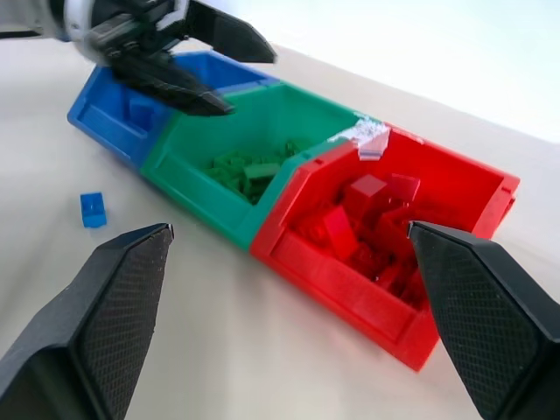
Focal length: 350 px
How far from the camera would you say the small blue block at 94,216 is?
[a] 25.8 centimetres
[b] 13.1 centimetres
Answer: a
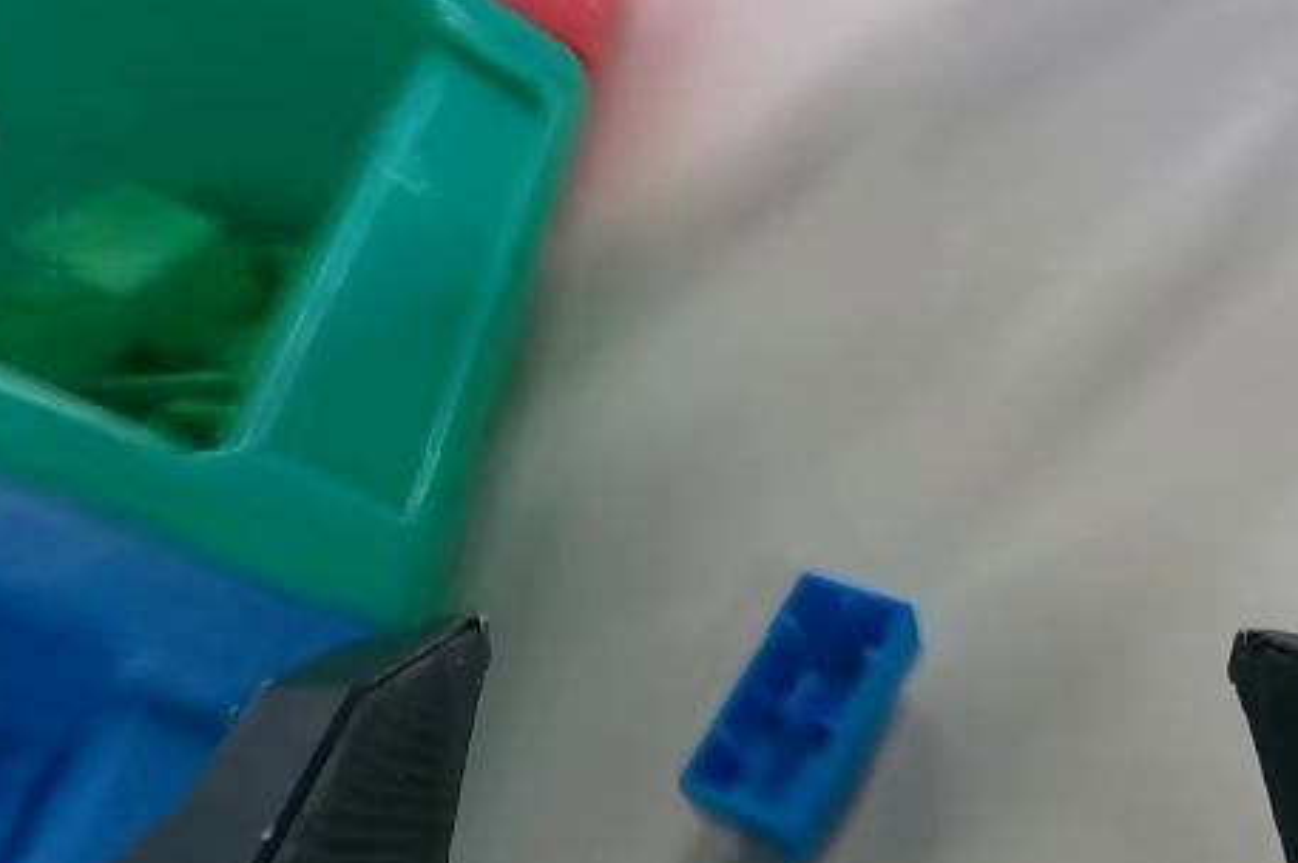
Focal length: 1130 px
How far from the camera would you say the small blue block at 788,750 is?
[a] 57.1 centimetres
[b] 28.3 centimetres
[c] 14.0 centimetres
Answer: c
